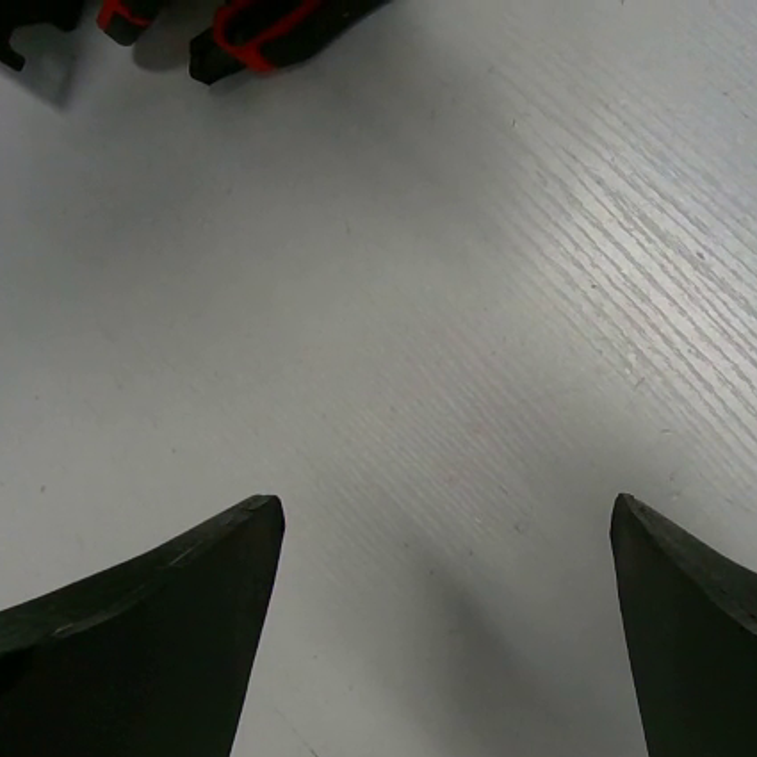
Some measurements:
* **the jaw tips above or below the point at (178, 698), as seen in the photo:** Above.
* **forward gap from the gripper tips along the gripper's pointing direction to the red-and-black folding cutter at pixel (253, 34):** 202 mm.
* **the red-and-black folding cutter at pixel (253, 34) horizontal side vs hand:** Left.
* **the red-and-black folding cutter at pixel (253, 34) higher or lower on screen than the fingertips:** Higher.
